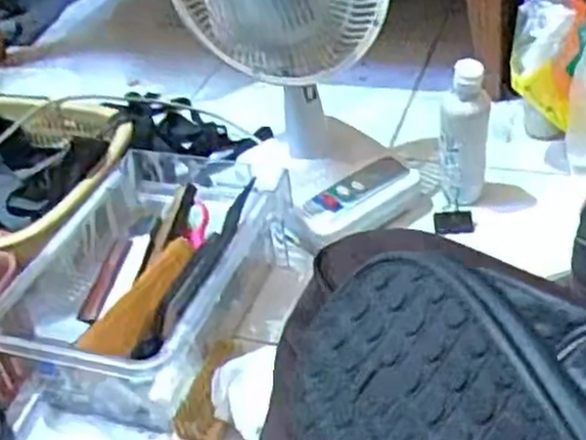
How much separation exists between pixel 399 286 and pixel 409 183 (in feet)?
1.92

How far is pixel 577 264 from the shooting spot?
0.63 m

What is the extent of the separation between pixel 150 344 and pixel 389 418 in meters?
0.53

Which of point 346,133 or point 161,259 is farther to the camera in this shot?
point 346,133

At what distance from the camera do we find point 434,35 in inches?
40.35

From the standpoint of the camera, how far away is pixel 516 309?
17.8cm

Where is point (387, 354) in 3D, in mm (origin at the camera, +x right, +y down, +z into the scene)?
(24, 34, 192)

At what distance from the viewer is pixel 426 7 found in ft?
3.22

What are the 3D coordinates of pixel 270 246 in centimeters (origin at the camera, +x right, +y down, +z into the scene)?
(-2.2, 2.6, 76.5)

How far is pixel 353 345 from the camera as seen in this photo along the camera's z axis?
0.20m

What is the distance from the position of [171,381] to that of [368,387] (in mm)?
445

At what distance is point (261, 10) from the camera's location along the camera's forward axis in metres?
0.70

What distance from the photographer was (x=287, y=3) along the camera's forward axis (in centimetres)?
69.8

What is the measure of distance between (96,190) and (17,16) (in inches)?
26.42

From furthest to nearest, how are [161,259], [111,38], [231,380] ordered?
[111,38] → [161,259] → [231,380]

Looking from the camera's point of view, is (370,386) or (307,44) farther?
(307,44)

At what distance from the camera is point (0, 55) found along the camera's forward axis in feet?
3.82

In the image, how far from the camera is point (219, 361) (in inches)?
24.84

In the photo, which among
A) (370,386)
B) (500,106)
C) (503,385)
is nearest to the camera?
(503,385)

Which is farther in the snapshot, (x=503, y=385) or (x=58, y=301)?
(x=58, y=301)

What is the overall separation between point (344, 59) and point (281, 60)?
6.1 centimetres

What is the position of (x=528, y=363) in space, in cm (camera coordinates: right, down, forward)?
(5.1, 3.1, 16.1)

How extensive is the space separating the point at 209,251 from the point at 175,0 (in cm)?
21.8
